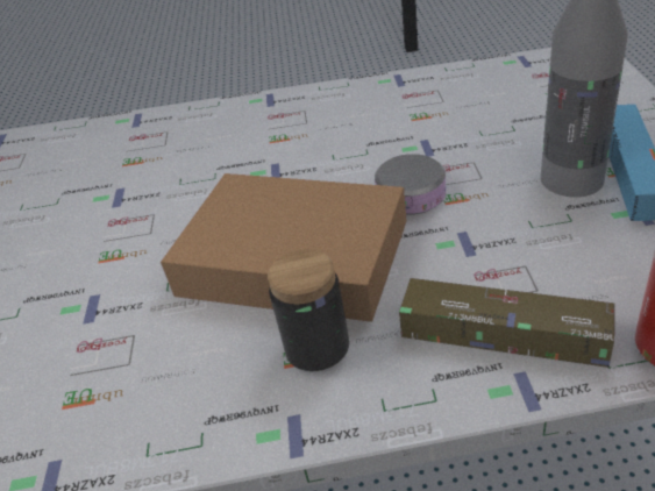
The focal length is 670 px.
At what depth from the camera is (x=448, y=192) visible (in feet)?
2.63

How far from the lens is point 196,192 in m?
0.87

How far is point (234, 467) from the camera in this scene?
559mm

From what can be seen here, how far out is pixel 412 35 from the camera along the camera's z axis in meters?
2.50

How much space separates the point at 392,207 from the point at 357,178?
0.15m

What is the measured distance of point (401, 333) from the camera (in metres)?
0.63

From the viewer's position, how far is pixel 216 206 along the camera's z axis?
754mm

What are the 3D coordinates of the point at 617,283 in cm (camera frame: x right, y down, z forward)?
(29.3, 3.8, 65.1)

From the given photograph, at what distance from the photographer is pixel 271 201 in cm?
74.7

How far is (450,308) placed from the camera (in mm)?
607

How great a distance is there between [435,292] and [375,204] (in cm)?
13.9

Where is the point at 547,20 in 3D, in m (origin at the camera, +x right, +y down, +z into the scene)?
(0.891, -0.914, 2.624)

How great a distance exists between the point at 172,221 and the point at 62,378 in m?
0.24

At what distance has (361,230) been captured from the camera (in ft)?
2.25

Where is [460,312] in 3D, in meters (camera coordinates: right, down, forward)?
(0.122, 0.061, 0.602)

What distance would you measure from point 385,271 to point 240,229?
0.527ft
